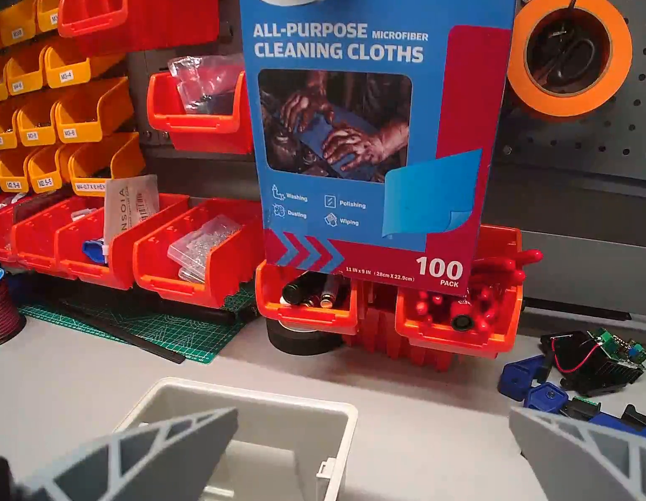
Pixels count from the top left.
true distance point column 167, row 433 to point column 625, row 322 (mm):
632
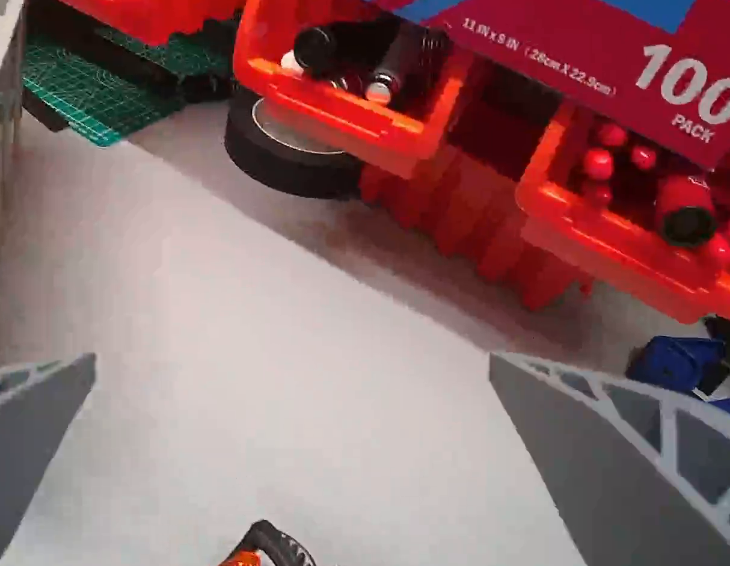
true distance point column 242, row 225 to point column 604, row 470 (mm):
283
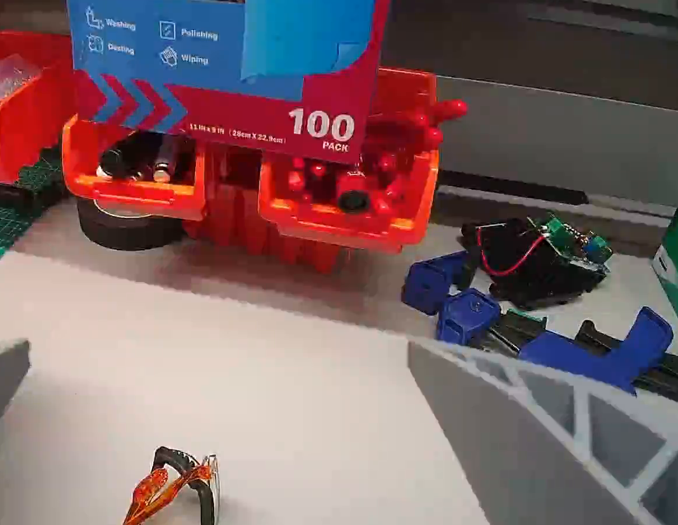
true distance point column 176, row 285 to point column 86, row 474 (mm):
173
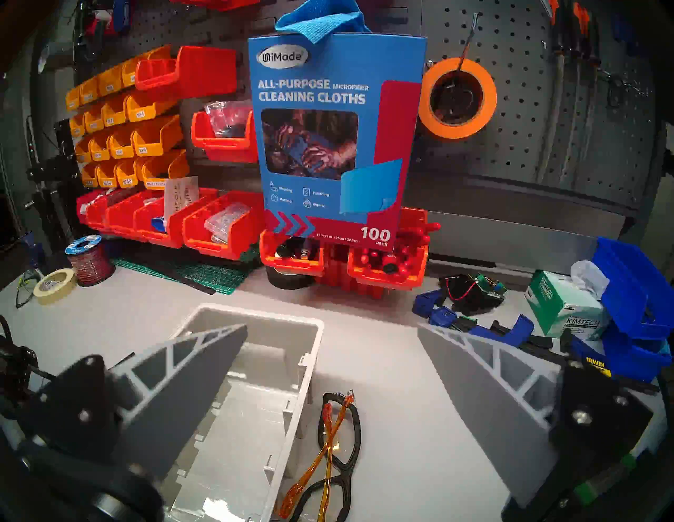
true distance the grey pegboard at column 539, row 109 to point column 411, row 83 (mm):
279
